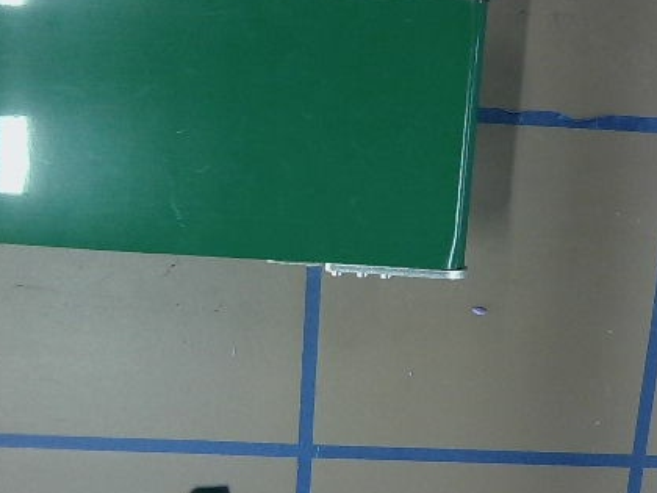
**how far is the spot at pixel (x=643, y=229) from the spot at pixel (x=118, y=298) in real life
[centimetres]**
35.5 centimeters

**how far is the spot at pixel (x=612, y=14) from the spot at pixel (x=61, y=284) in real life
[centimetres]**
39.8 centimeters

**how far is the spot at pixel (x=121, y=467) from the spot at pixel (x=318, y=99) in real life
[centimetres]**
30.2 centimeters

**From where the camera is, is the spot at pixel (x=118, y=298) the more distant one compared to the spot at pixel (x=318, y=99)?**
Yes

**How far away from the viewer does the spot at pixel (x=643, y=229) sit? [centimetres]**
47.1 centimeters

**What distance separates the spot at pixel (x=290, y=392) from the camera? [centimetres]**
50.7 centimeters

**Say whether the spot at pixel (x=61, y=284) is located less than 30 centimeters from the camera that shot this.**
No

**How far does the spot at pixel (x=612, y=14) lie from the point of view of this shot? [centimetres]**
44.1 centimeters

